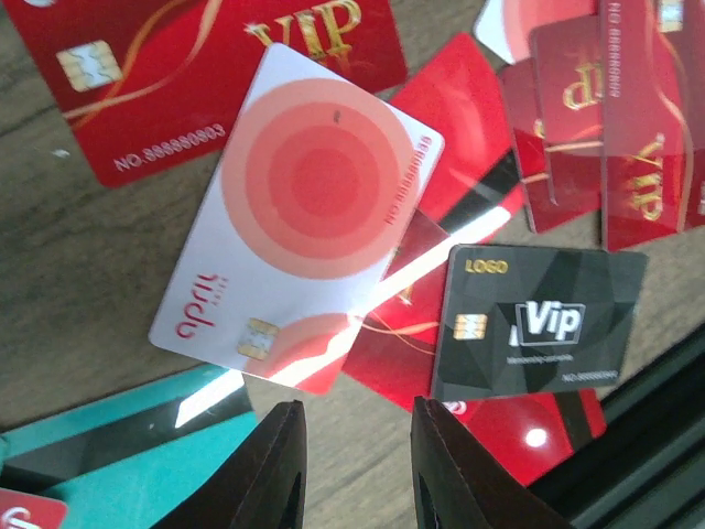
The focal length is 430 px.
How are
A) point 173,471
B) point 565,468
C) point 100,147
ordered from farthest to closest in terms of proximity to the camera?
1. point 565,468
2. point 173,471
3. point 100,147

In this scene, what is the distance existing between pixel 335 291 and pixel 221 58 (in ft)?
0.222

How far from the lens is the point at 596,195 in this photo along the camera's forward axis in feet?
0.479

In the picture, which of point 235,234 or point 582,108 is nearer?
point 235,234

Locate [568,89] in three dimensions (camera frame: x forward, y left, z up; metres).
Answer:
(0.133, -0.066, 0.056)

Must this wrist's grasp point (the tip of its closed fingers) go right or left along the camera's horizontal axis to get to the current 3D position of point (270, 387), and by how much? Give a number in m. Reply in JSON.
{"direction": "left", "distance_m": 0.027}

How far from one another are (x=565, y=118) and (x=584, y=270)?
0.053 m

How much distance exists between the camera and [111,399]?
11.7 centimetres

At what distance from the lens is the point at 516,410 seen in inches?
6.28

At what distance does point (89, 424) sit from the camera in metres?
0.116

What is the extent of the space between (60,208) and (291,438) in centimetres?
7.9

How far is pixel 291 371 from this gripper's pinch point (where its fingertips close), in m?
0.039

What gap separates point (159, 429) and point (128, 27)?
104mm

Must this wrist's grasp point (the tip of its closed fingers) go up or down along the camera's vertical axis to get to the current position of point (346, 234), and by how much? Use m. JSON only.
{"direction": "up", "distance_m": 0.044}

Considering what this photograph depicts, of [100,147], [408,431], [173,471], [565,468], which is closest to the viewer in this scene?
[100,147]

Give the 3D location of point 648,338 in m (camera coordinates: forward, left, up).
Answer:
(0.172, -0.117, -0.028)

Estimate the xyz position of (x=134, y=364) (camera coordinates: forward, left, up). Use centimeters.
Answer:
(11.7, 6.1, -2.6)

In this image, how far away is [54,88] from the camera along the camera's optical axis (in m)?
0.097

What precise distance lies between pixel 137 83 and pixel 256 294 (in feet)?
0.196

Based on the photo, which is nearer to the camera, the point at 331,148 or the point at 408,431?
the point at 331,148

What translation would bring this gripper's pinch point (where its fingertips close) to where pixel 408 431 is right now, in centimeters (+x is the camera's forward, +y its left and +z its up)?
(5.3, -1.7, -2.2)

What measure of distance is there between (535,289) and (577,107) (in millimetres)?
60

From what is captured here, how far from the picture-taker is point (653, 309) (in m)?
0.169

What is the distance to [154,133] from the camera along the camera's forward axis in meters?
0.105

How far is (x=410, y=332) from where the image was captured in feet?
0.453

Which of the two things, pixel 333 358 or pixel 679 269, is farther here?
pixel 679 269

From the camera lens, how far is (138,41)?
0.100m
